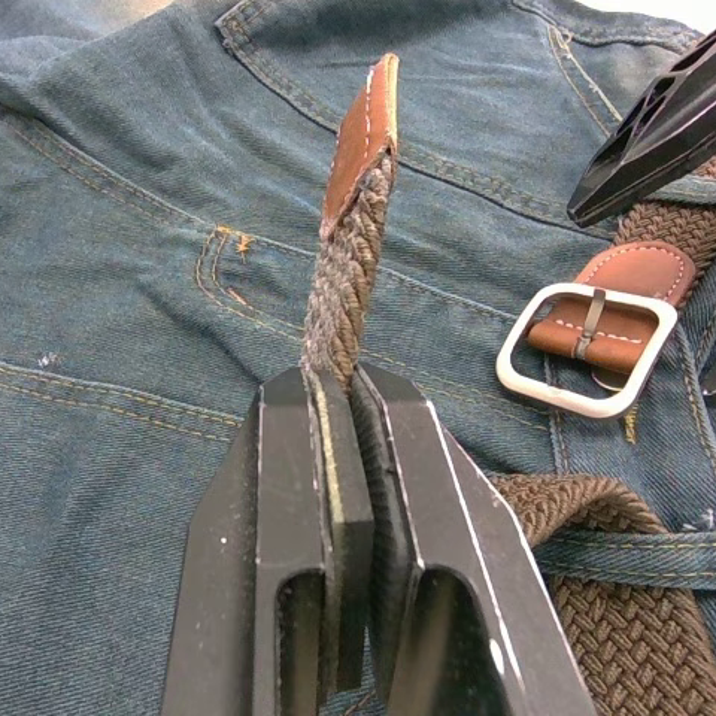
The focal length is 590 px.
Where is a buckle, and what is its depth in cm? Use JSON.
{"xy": [613, 406], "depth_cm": 17.3}
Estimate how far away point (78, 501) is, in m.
0.19
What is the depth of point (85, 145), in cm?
26.2
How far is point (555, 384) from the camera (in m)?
0.19
